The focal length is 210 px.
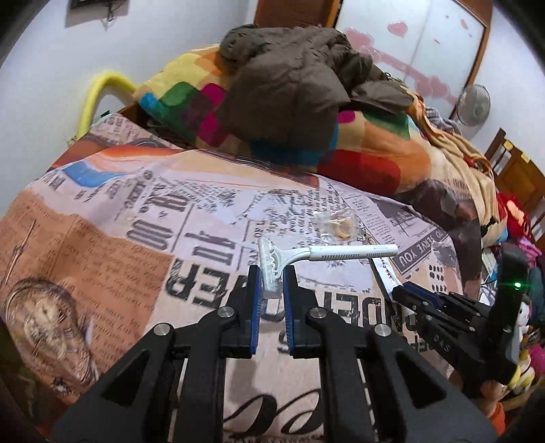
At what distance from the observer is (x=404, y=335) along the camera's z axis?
17.8 centimetres

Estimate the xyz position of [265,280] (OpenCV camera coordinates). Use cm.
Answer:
(-0.4, 3.5, 11.5)

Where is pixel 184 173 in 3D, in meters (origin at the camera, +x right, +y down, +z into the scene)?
(-0.130, -0.067, 0.280)

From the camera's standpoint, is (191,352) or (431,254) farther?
(431,254)

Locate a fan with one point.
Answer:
[473,105]

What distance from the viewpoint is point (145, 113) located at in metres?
0.48

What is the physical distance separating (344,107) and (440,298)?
1.305 feet

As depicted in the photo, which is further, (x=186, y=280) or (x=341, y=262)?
(x=341, y=262)

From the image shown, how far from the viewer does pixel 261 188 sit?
11.26 inches

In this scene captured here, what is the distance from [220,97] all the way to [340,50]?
30.8 centimetres

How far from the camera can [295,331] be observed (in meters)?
0.07

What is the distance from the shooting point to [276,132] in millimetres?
298

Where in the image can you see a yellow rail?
(95, 91)

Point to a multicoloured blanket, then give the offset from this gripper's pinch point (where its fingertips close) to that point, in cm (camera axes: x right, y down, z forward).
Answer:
[367, 149], offset (18.7, -17.3, 23.7)

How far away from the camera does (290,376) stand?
0.14 m

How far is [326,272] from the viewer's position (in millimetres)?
218

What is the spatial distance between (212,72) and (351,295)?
0.59 metres

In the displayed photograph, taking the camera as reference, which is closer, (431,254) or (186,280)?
(186,280)

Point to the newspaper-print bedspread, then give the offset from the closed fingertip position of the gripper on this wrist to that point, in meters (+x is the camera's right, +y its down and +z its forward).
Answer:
(136, 239), offset (-0.156, -0.013, 0.070)

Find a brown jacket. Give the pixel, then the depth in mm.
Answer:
(282, 82), 246 mm

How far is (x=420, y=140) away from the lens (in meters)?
0.40

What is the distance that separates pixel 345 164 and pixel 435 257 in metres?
0.24

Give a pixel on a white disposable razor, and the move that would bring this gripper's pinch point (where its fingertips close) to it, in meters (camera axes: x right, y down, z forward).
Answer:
(316,254), offset (0.028, -0.012, 0.001)
